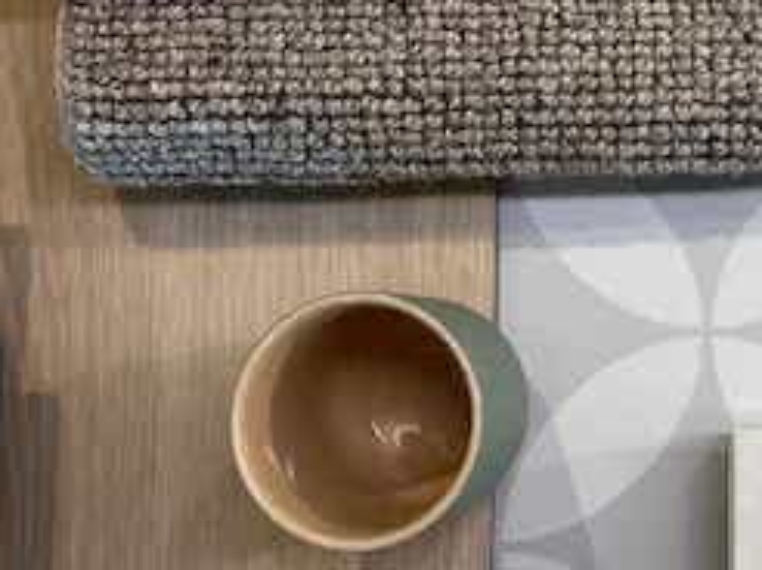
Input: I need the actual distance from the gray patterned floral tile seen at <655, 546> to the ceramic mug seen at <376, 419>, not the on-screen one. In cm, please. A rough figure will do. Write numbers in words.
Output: eleven centimetres
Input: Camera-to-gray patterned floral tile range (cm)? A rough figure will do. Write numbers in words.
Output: ninety-six centimetres
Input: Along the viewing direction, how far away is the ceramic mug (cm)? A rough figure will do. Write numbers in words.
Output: ninety-five centimetres
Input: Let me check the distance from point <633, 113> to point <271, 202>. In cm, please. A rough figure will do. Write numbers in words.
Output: fourteen centimetres
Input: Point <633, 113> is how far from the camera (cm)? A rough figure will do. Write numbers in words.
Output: ninety-three centimetres
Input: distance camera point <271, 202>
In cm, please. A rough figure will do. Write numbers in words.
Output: ninety-eight centimetres
